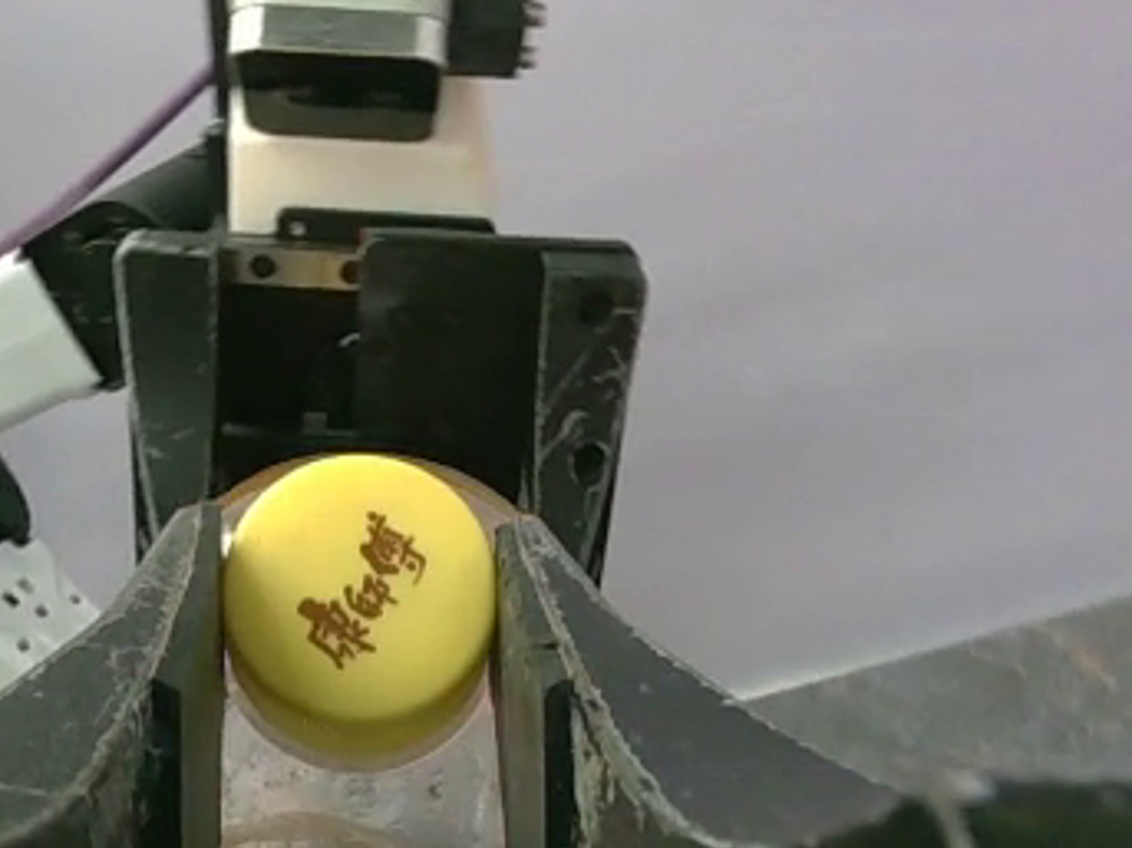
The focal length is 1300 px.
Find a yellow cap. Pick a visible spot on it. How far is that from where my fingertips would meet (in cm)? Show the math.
Where the fingertips would meet: at (365, 543), depth ≈ 14.9 cm
Yellow cap: at (358, 582), depth ≈ 13.3 cm
Forward = object depth − fingertip depth = 13.3 − 14.9 = -1.6 cm
Right of the fingertips ≈ -0.1 cm
Down from the fingertips ≈ 0.2 cm
Total distance = √(forward² + right² + down²) = √((-1.6)² + (-0.1)² + 0.2²) = 1.6 cm
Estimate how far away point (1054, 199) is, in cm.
72.2
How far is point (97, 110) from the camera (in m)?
0.759
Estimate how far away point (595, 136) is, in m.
0.736
